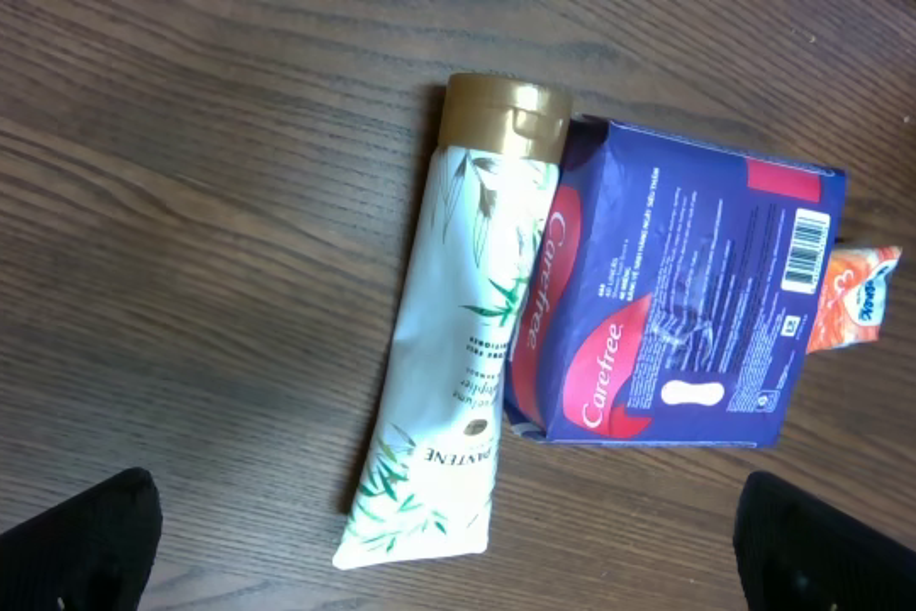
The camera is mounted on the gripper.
The hand-frame displacement from the fingertips to the tube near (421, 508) is 0.7 centimeters left, 10.5 centimeters down and 9.9 centimeters forward.
The forward offset of the packet near (862, 269) from the gripper's fingertips along the approach axis is 17.3 centimeters.
Compared with the fingertips, the packet near (862, 269) sits off to the side by 20.3 centimeters right.
